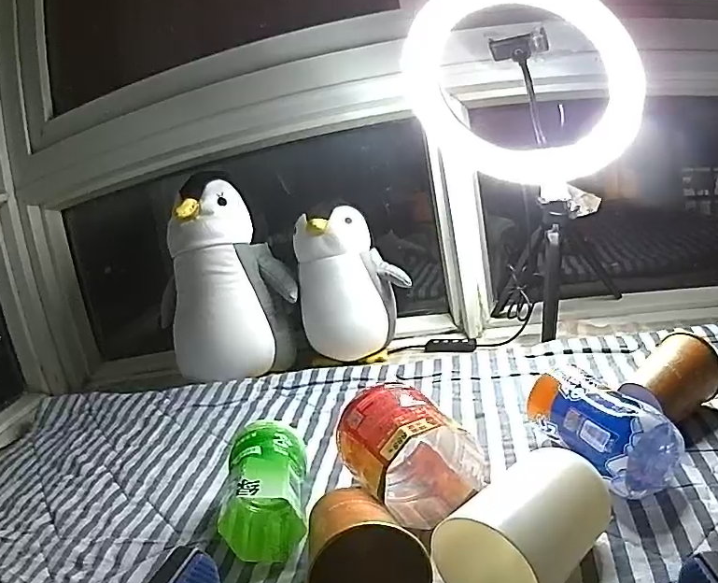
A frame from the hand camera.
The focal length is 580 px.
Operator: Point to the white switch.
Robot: I can't see the white switch here.
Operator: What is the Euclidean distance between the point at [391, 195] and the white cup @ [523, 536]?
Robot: 25.0 in
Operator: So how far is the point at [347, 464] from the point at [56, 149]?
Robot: 30.4 in
